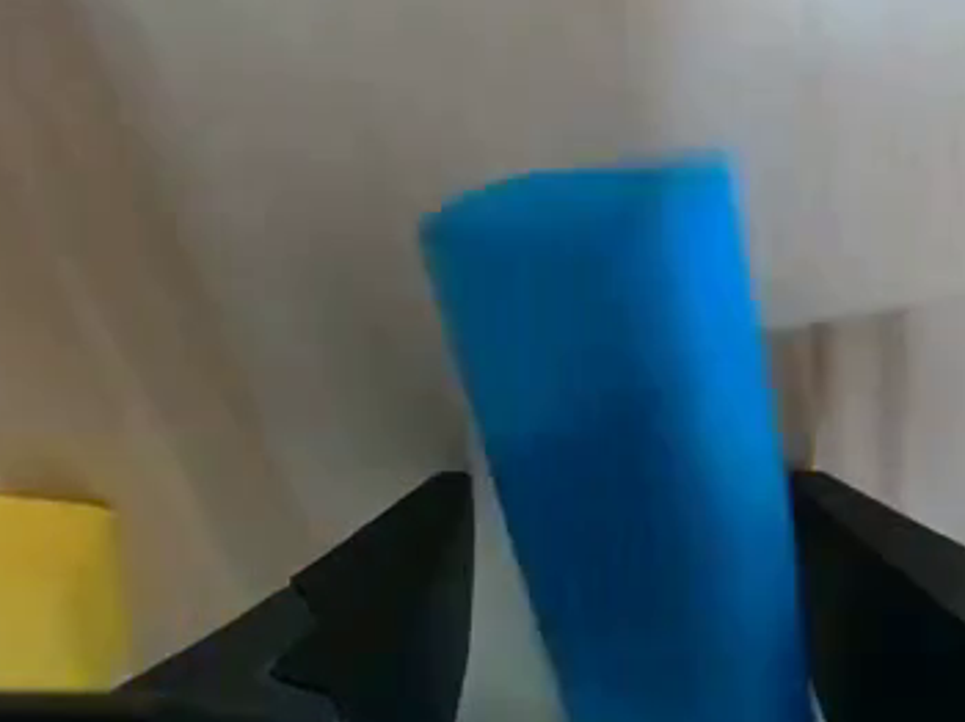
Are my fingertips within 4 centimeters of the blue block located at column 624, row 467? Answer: yes
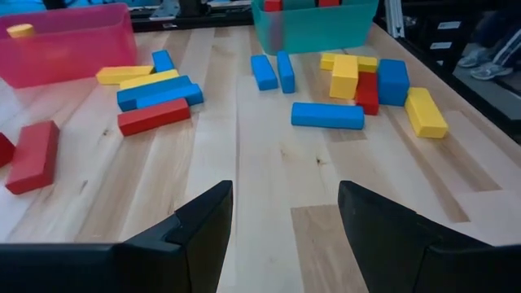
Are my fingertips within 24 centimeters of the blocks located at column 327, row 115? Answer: yes
